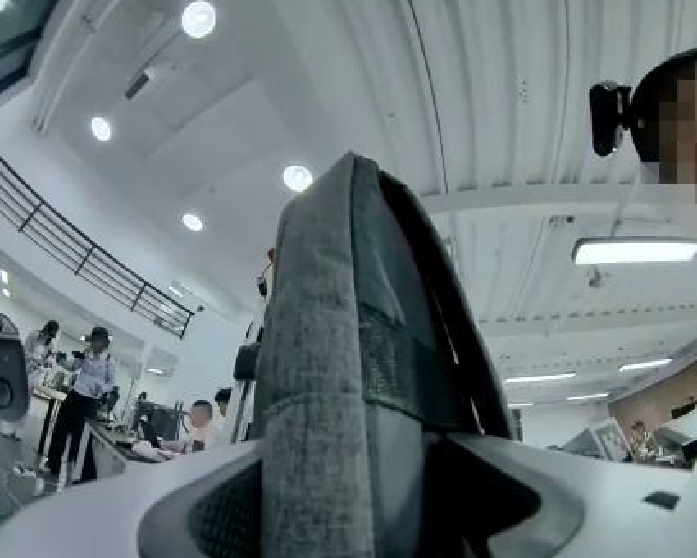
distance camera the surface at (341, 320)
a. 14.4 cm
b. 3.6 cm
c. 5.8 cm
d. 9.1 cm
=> d.
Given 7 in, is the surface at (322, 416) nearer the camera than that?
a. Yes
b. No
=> a.
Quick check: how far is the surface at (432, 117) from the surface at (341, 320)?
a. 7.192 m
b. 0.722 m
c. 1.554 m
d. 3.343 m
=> c.
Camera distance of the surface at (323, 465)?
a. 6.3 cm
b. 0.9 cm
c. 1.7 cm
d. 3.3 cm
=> a.
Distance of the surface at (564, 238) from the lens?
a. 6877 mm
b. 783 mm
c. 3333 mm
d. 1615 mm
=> d.
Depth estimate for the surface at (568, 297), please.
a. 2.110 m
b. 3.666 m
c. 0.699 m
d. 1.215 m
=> a.
